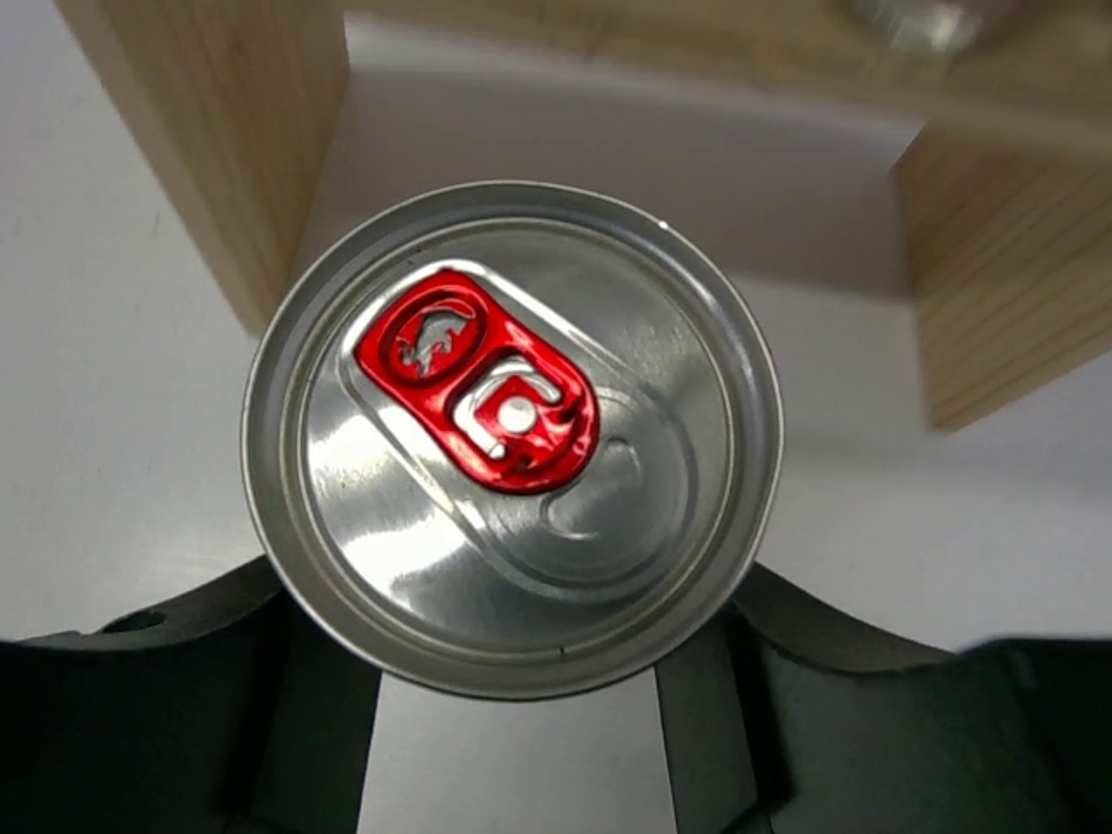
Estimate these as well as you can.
- How wide does the can at x=515, y=412 measure in m? Return JSON.
- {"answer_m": 0.066}
- Checking: how far is the can at x=515, y=412 from my camera right now in m? Return JSON.
- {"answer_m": 0.080}
